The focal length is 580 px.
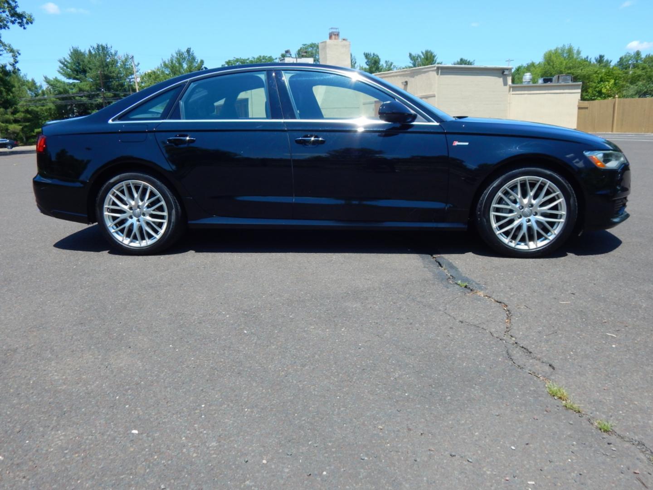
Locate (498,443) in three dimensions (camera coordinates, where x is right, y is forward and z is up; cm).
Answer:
(72, 245, -83)

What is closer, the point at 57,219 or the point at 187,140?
the point at 187,140

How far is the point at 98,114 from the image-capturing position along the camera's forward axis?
17.8 ft

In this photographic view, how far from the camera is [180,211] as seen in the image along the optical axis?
533cm

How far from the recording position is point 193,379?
3029 millimetres

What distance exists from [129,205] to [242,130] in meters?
1.25

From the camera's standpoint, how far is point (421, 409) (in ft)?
8.89

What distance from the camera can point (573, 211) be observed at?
498 cm

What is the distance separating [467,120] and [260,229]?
7.01 feet

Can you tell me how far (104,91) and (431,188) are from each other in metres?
77.8

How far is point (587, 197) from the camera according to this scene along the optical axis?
4957 mm

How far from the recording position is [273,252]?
5.50 m

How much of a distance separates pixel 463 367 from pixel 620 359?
86 cm

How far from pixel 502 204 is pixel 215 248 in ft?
8.86

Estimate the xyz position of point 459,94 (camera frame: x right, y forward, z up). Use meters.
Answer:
(7.08, 31.12, 8.02)

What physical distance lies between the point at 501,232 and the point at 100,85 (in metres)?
78.6

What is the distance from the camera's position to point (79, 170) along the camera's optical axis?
210 inches

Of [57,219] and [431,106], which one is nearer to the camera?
[431,106]

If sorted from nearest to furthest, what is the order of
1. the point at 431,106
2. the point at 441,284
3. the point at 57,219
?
the point at 441,284 < the point at 431,106 < the point at 57,219

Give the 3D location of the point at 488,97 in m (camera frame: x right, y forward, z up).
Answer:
(8.88, 32.03, 8.11)

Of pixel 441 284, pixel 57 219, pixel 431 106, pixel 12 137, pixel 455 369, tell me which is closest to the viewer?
pixel 455 369

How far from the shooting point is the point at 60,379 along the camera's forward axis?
10.0 feet

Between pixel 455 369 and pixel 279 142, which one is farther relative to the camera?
pixel 279 142
